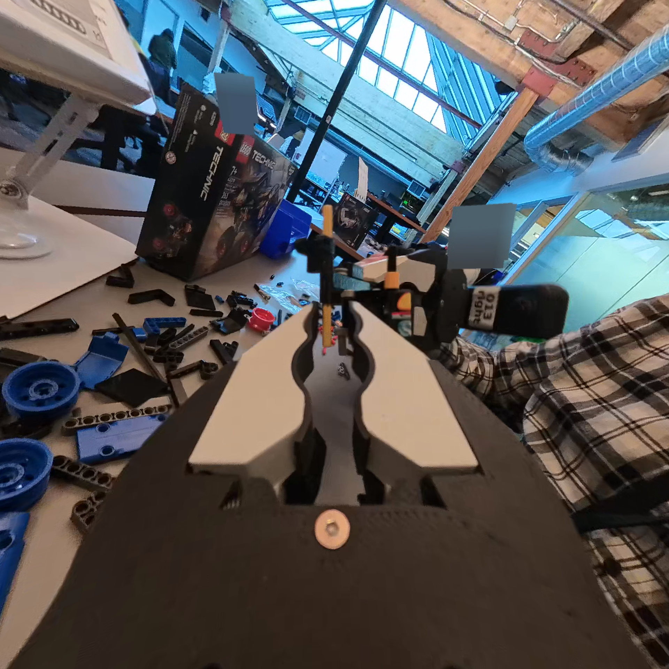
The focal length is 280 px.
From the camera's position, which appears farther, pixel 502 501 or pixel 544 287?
pixel 544 287

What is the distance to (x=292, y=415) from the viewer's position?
0.246 ft

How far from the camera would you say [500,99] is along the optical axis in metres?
4.25

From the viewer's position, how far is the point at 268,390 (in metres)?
0.08

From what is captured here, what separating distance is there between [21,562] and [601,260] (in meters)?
4.26

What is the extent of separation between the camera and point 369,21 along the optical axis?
4.192ft

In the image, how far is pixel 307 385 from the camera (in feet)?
1.07

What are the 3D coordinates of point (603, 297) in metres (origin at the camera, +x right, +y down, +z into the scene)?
(2.650, -0.362, 2.767)

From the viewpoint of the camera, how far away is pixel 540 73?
312.4cm

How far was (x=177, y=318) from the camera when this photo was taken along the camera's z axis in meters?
0.29

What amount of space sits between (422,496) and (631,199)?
4925mm

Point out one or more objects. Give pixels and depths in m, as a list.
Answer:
- yellow axle (327, 327): 0.148 m
- plaid sleeve (561, 416): 0.300 m
- blue bin (289, 228): 0.587 m

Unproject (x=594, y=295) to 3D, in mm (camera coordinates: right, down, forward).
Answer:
(2654, -400, 2864)

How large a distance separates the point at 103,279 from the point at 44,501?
0.23m

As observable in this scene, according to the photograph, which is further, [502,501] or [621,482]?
[621,482]

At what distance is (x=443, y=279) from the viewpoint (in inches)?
10.00

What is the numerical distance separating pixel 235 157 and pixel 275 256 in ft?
1.04

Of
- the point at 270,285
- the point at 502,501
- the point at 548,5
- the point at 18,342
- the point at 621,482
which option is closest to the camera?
the point at 502,501
